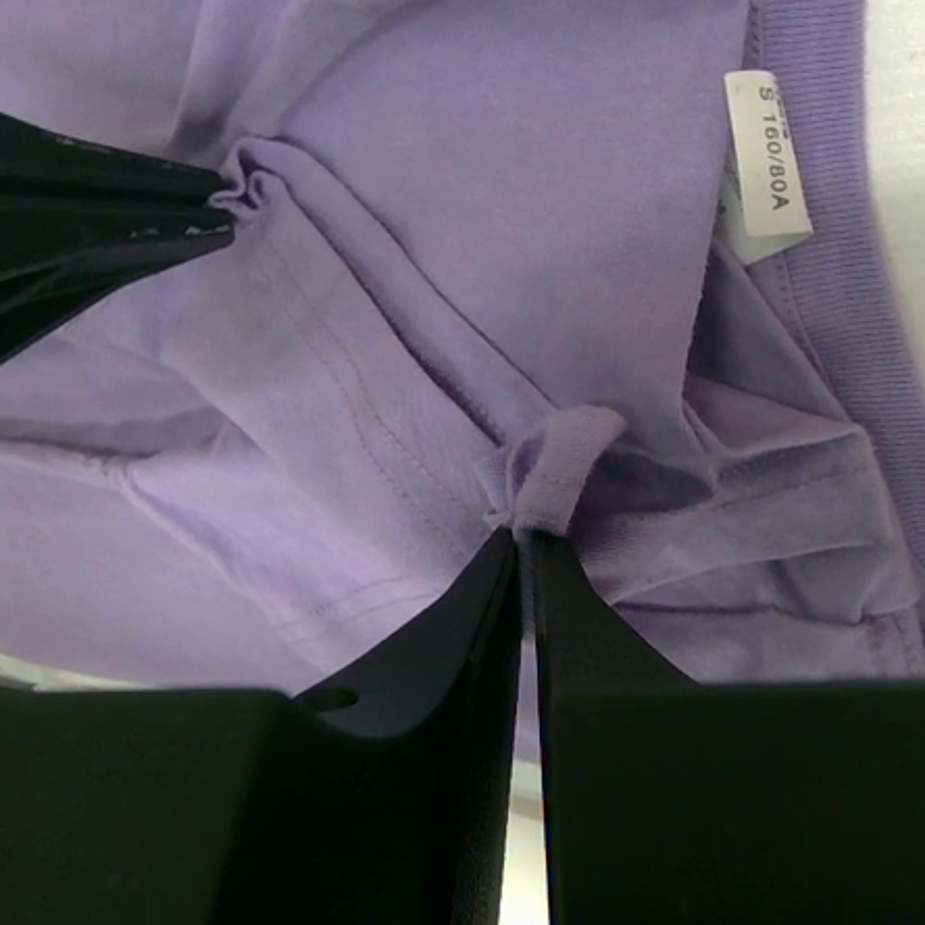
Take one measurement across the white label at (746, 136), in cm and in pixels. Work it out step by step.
Physical size ~ 2.9 cm
Edges: (732, 74), (774, 252)
Size in pixels = sqrt((774 - 732)**2 + (252 - 74)**2) = 183 px
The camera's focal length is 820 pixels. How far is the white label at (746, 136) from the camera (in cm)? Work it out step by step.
Depth = focal length * physical size / size in pixels = 820 * 2.9 / 183 = 13.0 cm
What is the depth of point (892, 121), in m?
0.13
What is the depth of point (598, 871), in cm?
2.9
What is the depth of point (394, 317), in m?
0.17
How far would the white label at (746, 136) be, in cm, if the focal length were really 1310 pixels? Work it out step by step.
Depth = focal length * physical size / size in pixels = 1310 * 2.9 / 183 = 20.8 cm
